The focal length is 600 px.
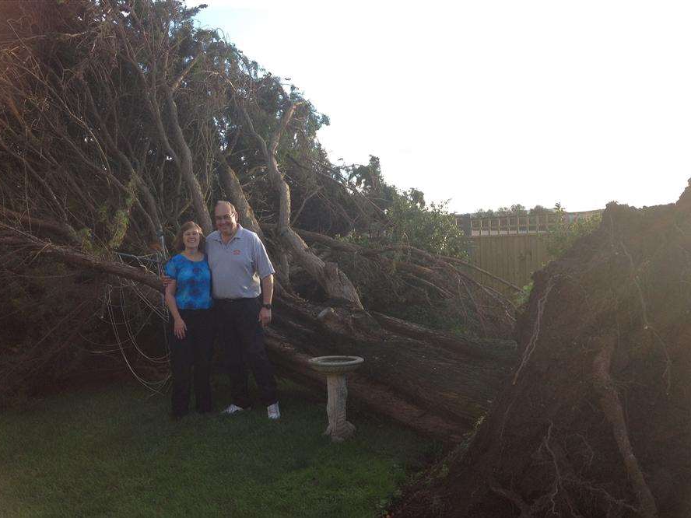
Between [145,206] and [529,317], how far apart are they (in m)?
5.92

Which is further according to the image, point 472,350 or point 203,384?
point 203,384

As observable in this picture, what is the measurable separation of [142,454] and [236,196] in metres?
4.12

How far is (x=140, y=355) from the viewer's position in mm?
7160

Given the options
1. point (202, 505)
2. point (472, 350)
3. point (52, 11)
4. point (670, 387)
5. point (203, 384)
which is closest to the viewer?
point (670, 387)

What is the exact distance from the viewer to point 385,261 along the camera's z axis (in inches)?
302

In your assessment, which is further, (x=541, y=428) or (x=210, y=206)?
(x=210, y=206)

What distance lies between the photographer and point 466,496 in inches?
122

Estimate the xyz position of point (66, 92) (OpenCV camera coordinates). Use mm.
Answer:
(-3305, -1968, 7018)

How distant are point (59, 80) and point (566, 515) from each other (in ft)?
22.0

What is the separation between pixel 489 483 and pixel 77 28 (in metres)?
6.78

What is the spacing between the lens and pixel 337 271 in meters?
6.65

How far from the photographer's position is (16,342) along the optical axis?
23.0ft

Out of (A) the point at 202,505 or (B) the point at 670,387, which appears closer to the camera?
(B) the point at 670,387

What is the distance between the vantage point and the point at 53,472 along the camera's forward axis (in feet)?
14.9

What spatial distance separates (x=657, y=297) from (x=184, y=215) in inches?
271

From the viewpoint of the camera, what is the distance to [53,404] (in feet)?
21.5

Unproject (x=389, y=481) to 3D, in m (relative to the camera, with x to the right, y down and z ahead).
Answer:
(0.28, 1.44, 3.88)

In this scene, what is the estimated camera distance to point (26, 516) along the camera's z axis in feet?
12.6

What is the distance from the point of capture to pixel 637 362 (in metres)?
2.99

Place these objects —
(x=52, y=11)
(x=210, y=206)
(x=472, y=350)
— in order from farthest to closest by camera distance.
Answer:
1. (x=210, y=206)
2. (x=52, y=11)
3. (x=472, y=350)

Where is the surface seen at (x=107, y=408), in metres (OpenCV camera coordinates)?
(-2.46, 1.55, 6.15)

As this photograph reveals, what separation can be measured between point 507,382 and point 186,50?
677cm
